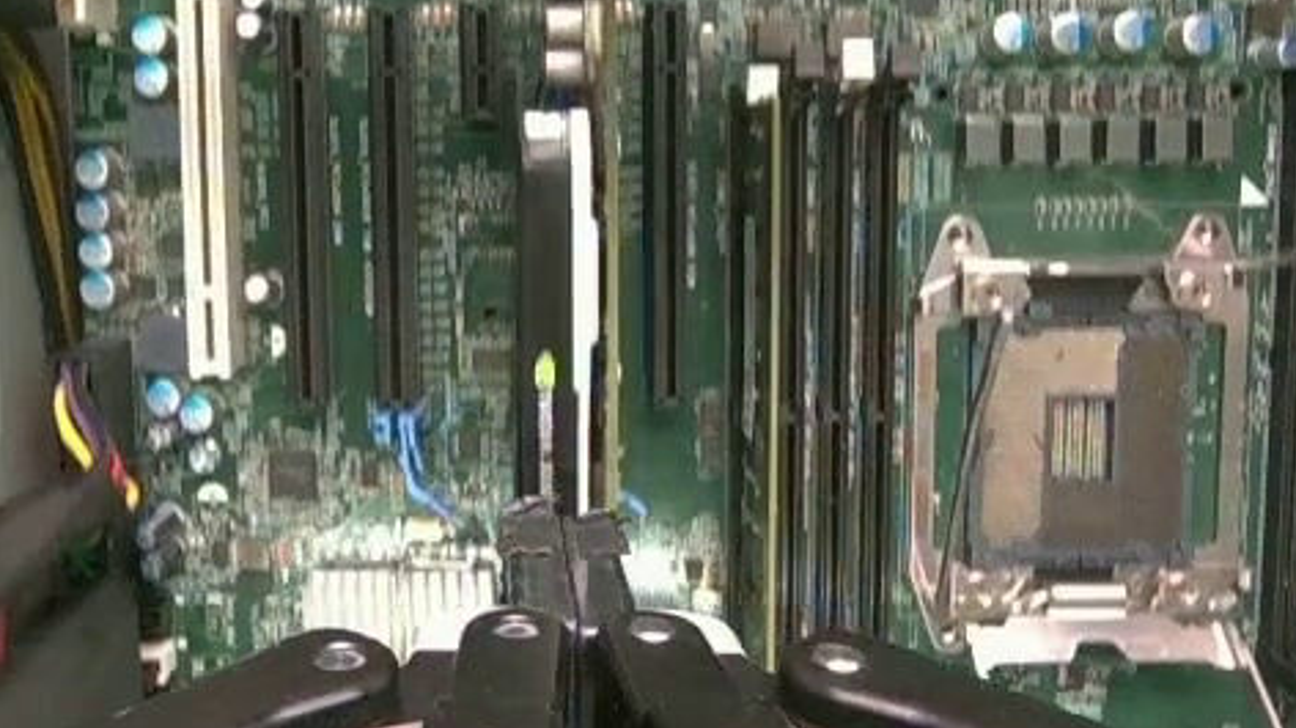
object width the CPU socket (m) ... 0.077
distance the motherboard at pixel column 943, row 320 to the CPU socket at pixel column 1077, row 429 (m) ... 0.041
